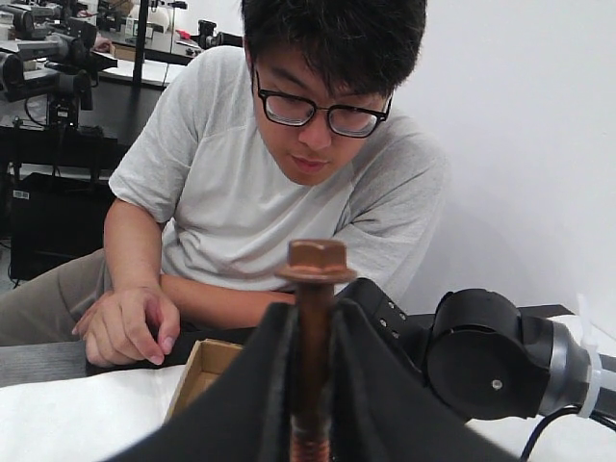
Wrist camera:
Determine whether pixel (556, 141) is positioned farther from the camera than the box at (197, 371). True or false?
true
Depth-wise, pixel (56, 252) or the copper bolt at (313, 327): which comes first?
Closer: the copper bolt at (313, 327)
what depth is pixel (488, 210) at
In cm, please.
Roughly 100.0 cm.
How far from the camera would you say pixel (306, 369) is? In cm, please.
11.2 cm from the camera.
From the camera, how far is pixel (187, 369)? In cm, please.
49.2 cm from the camera.
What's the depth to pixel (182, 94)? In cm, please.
It's about 67.4 cm away.
